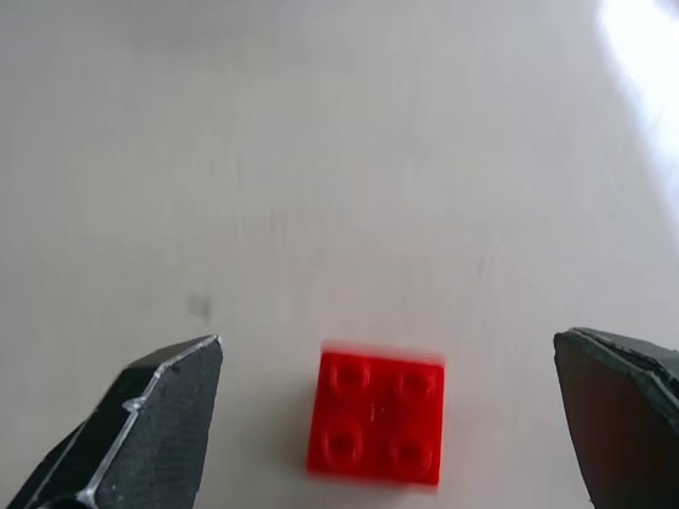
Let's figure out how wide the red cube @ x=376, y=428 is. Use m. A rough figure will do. 0.03
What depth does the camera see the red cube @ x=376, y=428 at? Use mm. 117
